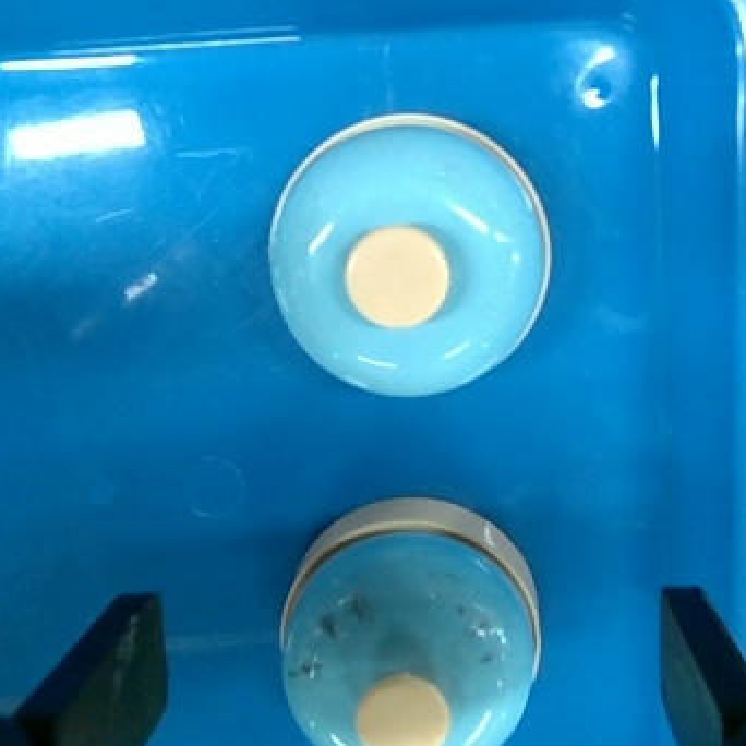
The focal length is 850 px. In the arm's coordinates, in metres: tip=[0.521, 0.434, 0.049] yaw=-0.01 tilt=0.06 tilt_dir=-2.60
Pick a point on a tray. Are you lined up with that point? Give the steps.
Tray: at (42, 393)
Going straight down, the gripper lands at: (425, 543)
Offset right in the image: about -0.096 m
Offset up in the image: about 0.030 m
Image right, in the arm's axes = (cos(yaw), sin(yaw)) = (cos(-0.01), sin(-0.01)) = (1.000, -0.010)
Image up, in the arm's axes = (-sin(yaw), cos(yaw)) = (0.010, 1.000)
Move = offset right * image right + offset up * image up = -0.096 * (1.000, -0.010) + 0.030 * (0.010, 1.000) = (-0.096, 0.031) m
Goal = tip + move = (0.521, 0.434) + (-0.096, 0.031) = (0.425, 0.465) m
Length of the move = sqrt((-0.096)^2 + 0.031^2) = 0.101 m
Lined up (within 0.02 m)? 0.101 >= 0.02, so no
